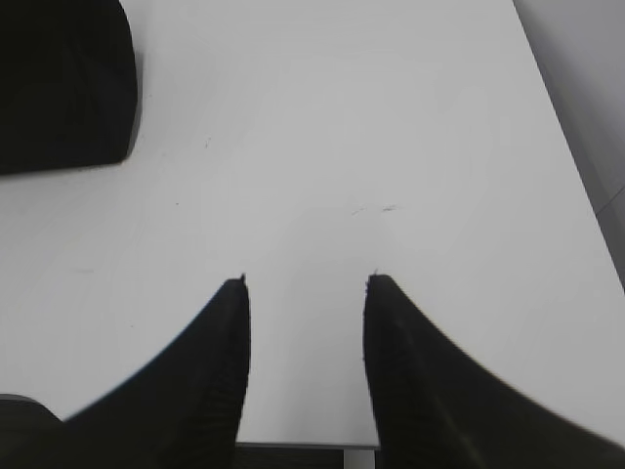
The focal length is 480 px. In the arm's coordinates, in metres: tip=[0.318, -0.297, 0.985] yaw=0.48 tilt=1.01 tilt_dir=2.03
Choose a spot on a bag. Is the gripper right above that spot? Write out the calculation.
Bag: at (59, 88)
Spot straight below the gripper: (294, 446)
Error right in the image ≈ -0.166 m
Error up in the image ≈ 0.220 m
Image right, in the arm's axes = (cos(yaw), sin(yaw)) = (cos(0.48), sin(0.48)) = (0.887, 0.462)
Image up, in the arm's axes = (-sin(yaw), cos(yaw)) = (-0.462, 0.887)
Move = error right × image right + error up × image up = -0.166 × (0.887, 0.462) + 0.220 × (-0.462, 0.887) = (-0.249, 0.118) m
Goal = tip + move = (0.318, -0.297) + (-0.249, 0.118) = (0.069, -0.179) m
Length of the move = √((-0.249)² + 0.118²) = 0.276 m
Lined up (within 0.02 m)? 0.276 ≥ 0.02, so no
